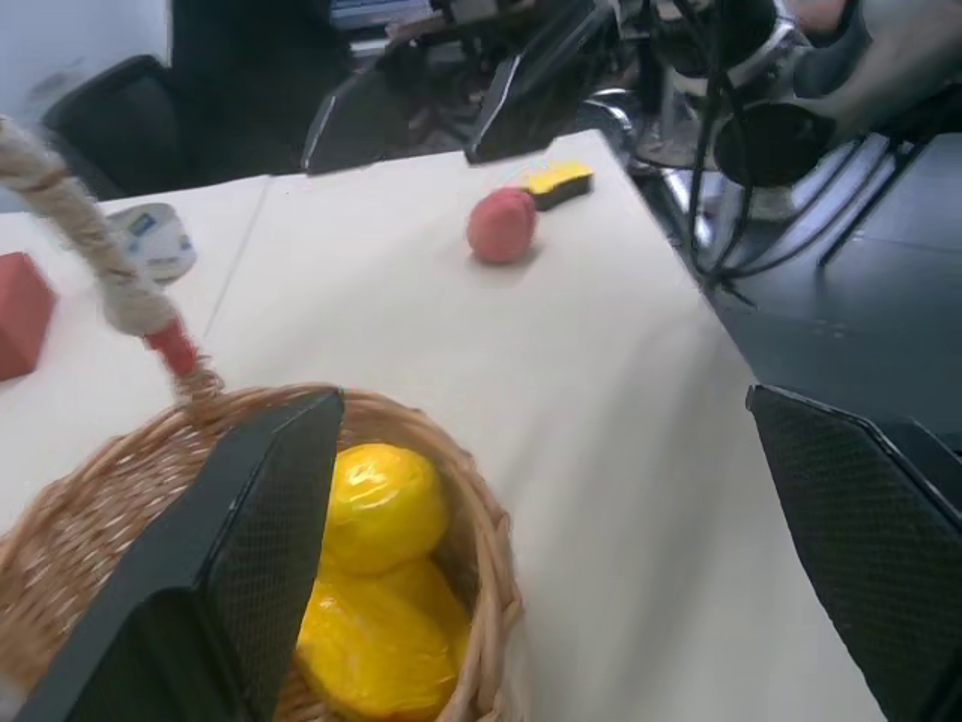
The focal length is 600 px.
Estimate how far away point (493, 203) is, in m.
0.51
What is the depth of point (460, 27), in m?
0.21
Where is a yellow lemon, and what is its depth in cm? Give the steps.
Location: (385, 507)
Edges: (379, 572), (397, 447)
Size in pixels = sqrt((397 - 379)^2 + (572 - 447)^2) = 126 px
Real size ≈ 5.2 cm
Distance = focal length * real size / size in pixels = 600 * 5.2 / 126 = 24.8 cm
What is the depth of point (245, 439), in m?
0.08
